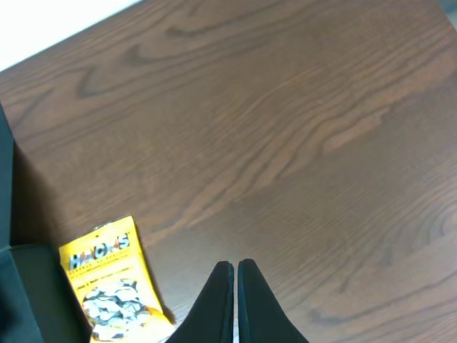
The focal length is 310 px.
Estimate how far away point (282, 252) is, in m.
0.435
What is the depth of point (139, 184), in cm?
45.2
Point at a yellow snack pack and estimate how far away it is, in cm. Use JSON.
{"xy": [102, 257], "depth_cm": 42.3}
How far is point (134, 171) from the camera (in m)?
0.455
